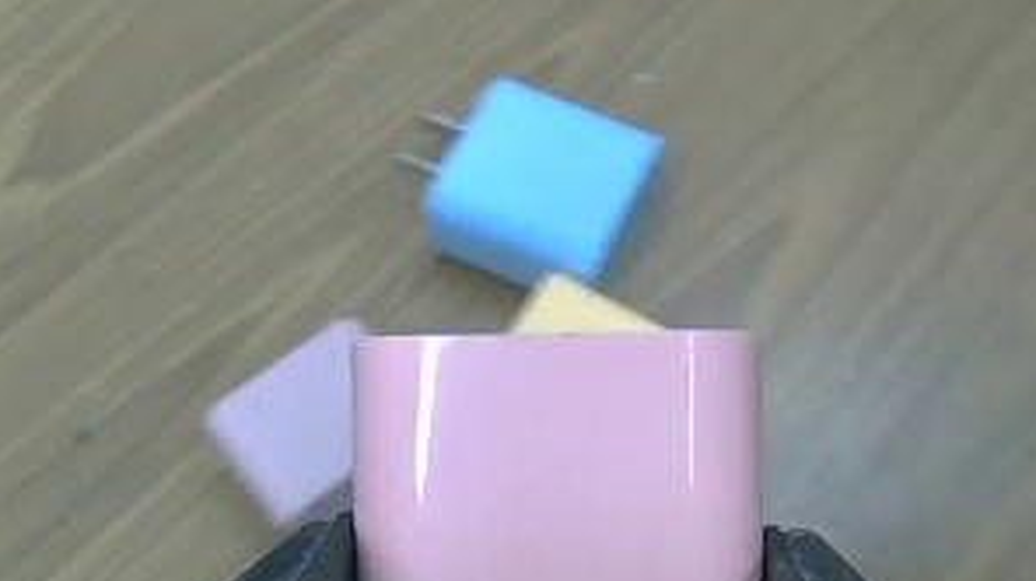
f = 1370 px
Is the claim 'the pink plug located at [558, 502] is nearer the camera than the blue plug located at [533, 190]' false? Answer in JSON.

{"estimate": "no"}

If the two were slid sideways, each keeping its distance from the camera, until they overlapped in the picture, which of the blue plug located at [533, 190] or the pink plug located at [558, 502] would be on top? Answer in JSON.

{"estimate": "the pink plug"}

